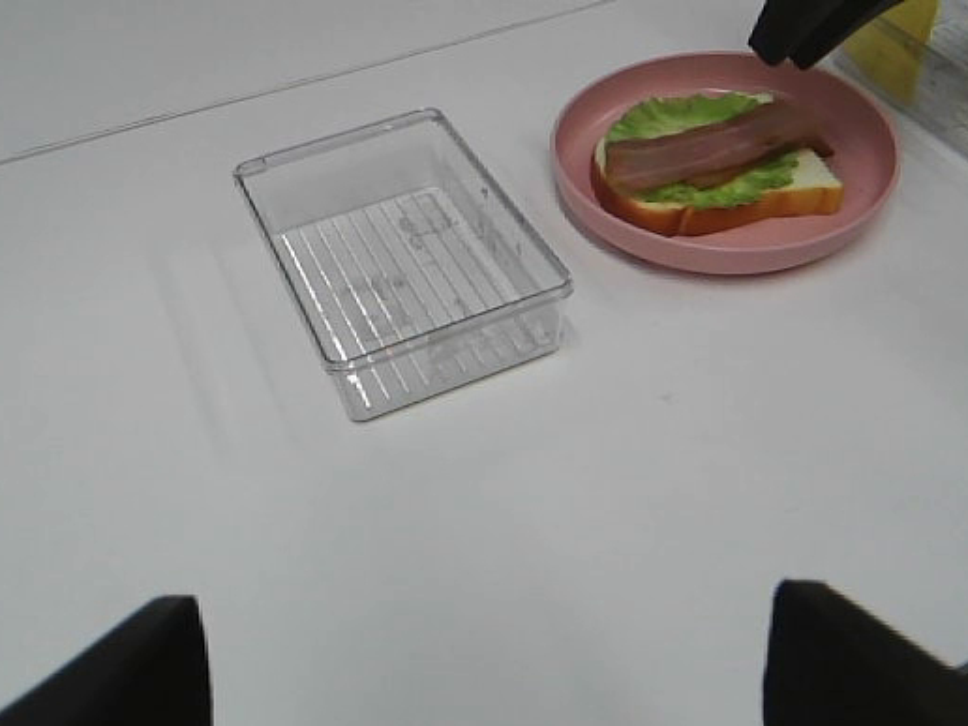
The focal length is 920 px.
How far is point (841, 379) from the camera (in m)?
0.478
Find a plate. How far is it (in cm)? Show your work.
Pixel: (770, 244)
Edges: (554, 163), (897, 163)
Size in pixels = 897 − 554 = 343 px
Real size ≈ 20.4 cm
Depth = focal length × real size / size in pixels = 920 × 20.4 / 343 = 54.7 cm
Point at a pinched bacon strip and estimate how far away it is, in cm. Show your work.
Pixel: (706, 154)
Edges: (609, 177), (816, 124)
Size in pixels = √((816 − 609)² + (177 − 124)²) = 214 px
Real size ≈ 13.2 cm
Depth = focal length × real size / size in pixels = 920 × 13.2 / 214 = 56.7 cm
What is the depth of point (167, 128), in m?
0.667
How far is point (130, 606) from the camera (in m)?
0.411
